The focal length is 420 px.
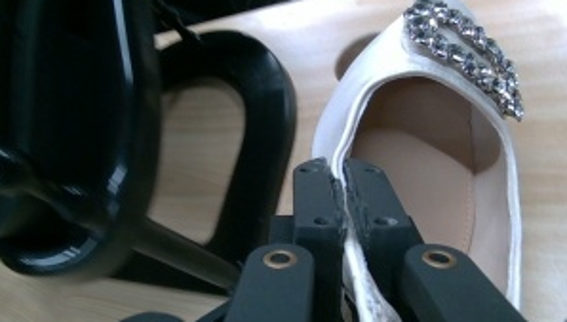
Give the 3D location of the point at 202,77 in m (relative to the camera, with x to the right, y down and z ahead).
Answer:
(-0.076, -0.079, 0.398)

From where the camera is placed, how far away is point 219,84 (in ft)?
1.237

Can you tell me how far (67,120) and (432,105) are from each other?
0.517ft

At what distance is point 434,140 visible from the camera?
0.578 feet

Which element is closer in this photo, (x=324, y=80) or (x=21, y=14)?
(x=21, y=14)

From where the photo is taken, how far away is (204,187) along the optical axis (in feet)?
1.047

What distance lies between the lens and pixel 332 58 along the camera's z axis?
31.8 centimetres

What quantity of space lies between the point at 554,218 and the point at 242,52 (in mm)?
265

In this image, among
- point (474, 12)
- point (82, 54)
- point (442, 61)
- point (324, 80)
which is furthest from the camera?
point (324, 80)

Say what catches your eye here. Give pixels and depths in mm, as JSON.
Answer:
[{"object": "rhinestone buckle", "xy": [467, 50], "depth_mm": 158}]

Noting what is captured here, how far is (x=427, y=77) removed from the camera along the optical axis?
0.171 meters

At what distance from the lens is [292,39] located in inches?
14.03

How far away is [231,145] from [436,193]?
0.623 feet

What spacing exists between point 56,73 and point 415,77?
15.3 centimetres

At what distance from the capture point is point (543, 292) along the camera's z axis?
0.173 metres

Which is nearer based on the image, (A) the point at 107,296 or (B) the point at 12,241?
(B) the point at 12,241

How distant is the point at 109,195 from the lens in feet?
0.577

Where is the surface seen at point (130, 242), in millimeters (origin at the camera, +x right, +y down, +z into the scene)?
(-68, 36, 185)
